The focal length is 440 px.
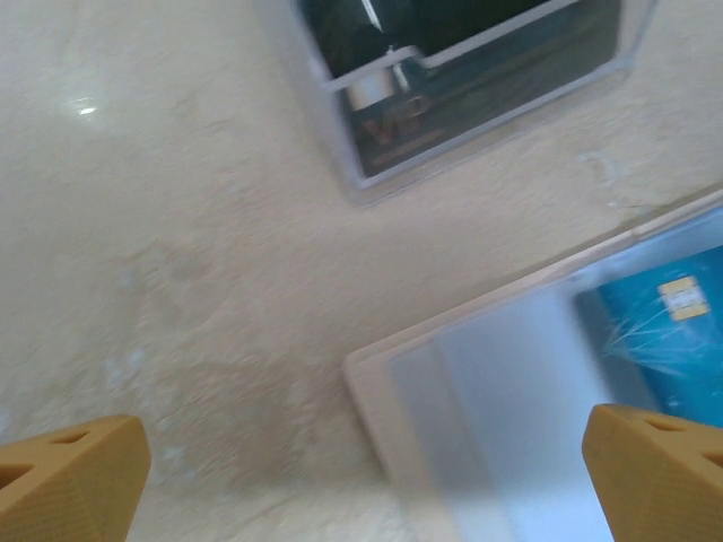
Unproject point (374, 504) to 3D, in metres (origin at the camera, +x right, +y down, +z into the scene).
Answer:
(0.005, 0.073, 0.135)

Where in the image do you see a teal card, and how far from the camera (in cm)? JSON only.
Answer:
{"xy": [672, 333], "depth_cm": 12.9}

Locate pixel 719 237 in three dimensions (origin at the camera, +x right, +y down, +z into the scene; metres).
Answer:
(0.116, -0.010, 0.139)

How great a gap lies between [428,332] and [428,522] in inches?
2.26

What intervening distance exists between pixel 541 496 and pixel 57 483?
124 mm

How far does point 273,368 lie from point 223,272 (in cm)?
3.6

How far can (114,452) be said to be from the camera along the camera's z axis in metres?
0.084

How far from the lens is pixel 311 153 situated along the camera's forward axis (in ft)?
0.497

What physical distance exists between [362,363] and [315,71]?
0.086 metres

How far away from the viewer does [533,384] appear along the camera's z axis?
0.135 m

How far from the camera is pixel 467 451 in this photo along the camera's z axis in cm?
13.6

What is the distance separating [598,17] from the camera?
12.5 centimetres

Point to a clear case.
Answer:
[475,79]

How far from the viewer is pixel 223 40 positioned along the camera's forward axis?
15.9cm

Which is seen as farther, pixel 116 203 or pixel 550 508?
pixel 116 203

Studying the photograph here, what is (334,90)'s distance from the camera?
11.6 cm

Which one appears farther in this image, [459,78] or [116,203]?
[116,203]

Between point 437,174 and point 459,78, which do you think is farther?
point 437,174

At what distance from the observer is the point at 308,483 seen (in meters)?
0.136
